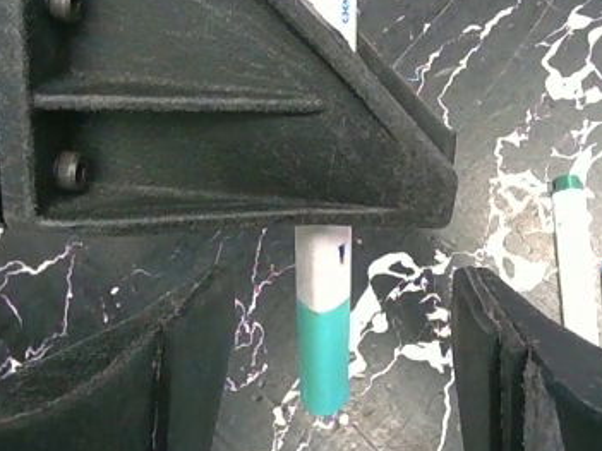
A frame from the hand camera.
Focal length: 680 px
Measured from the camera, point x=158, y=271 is 316 mm away.
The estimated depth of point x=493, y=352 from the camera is 99 mm.
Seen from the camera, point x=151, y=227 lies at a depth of 125 mm.
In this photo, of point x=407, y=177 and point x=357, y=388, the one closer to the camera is point x=407, y=177.
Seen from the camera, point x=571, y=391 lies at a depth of 74 mm.
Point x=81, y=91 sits 117 mm from the camera.
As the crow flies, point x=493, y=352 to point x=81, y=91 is 79 mm.
